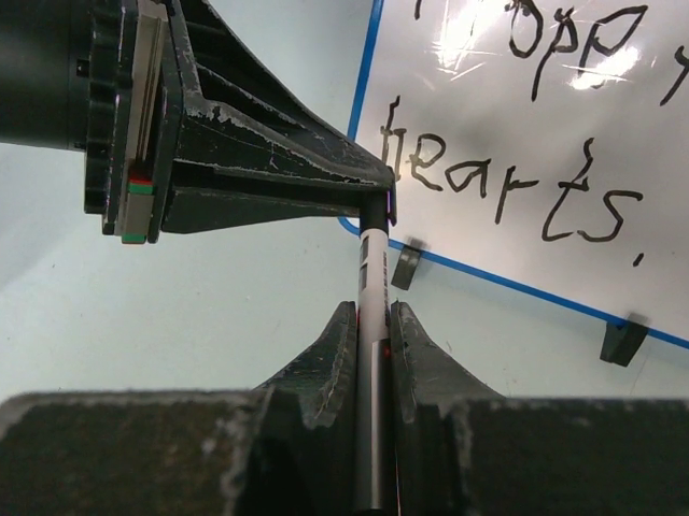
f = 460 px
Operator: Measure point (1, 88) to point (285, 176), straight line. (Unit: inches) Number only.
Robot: 3.2
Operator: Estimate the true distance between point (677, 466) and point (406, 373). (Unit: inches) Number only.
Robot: 2.4
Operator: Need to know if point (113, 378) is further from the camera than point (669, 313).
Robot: Yep.
